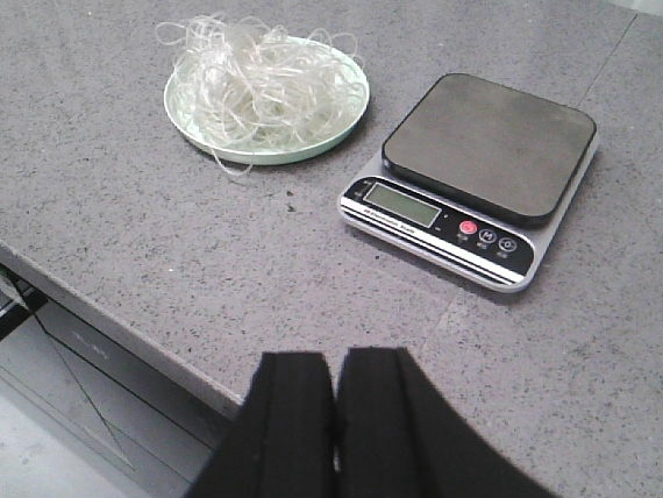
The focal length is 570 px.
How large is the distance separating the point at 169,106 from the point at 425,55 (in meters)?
0.272

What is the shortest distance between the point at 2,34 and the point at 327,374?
0.663 metres

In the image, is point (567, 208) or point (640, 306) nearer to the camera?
point (640, 306)

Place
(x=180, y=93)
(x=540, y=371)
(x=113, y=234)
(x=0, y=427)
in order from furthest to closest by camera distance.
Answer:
1. (x=0, y=427)
2. (x=180, y=93)
3. (x=113, y=234)
4. (x=540, y=371)

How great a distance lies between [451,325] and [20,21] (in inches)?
22.56

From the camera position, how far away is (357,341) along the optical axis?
369 mm

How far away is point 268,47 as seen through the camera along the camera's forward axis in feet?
1.546

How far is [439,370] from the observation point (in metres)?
0.358

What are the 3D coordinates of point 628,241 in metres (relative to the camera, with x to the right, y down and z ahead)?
(0.221, -0.006, 0.433)

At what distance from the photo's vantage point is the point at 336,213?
0.445m

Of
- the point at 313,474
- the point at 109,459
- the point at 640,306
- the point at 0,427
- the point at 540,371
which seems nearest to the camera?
the point at 313,474

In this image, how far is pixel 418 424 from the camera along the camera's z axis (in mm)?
86

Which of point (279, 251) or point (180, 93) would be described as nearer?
point (279, 251)

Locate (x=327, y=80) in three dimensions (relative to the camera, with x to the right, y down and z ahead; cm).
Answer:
(-0.3, -14.0, 47.6)

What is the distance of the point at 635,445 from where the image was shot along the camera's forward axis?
331mm

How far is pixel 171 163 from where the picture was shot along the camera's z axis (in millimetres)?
478

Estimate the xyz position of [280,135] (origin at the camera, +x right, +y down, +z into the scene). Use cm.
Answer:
(-4.1, -9.1, 45.7)

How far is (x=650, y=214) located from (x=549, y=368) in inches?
6.94

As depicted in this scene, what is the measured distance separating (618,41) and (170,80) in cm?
47.6

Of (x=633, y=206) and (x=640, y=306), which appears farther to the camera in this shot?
(x=633, y=206)

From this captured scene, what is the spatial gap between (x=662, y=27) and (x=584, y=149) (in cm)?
32.4

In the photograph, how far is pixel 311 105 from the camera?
455 mm

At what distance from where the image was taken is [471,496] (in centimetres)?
7.1
